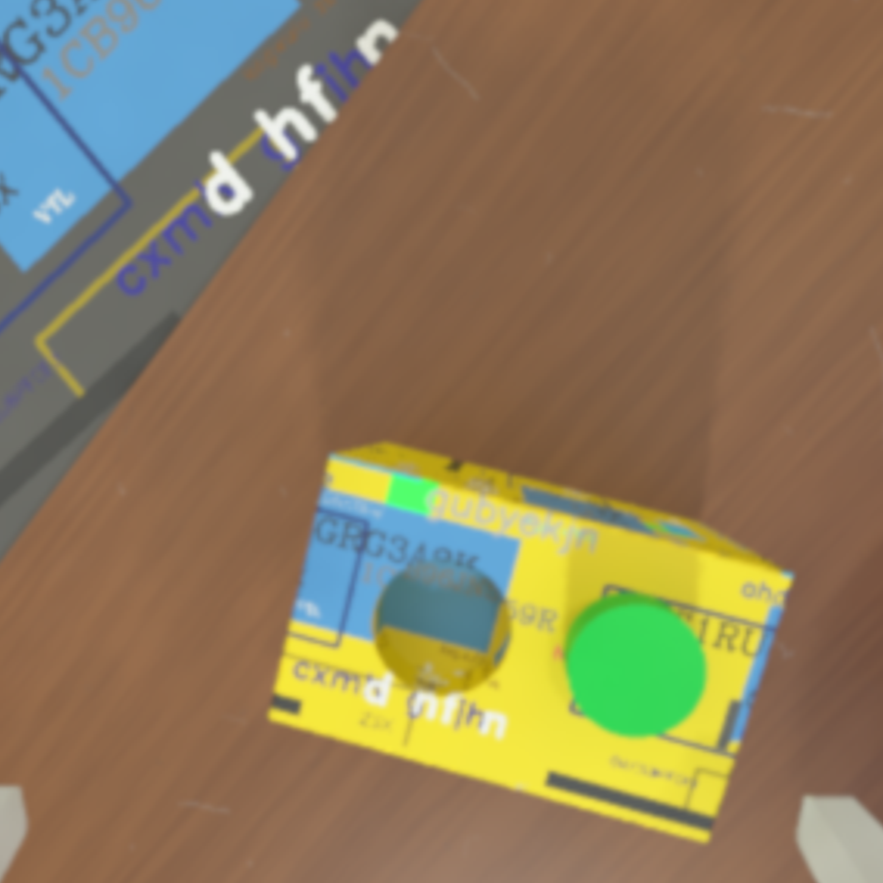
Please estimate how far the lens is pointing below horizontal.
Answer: 86°
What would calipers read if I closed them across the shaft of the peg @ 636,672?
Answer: 21 millimeters
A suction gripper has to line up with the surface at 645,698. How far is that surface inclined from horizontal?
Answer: 0°
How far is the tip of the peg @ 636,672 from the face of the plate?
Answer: 10 millimeters
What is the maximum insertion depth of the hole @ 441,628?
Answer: 12 millimeters
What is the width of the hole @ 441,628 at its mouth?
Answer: 23 millimeters
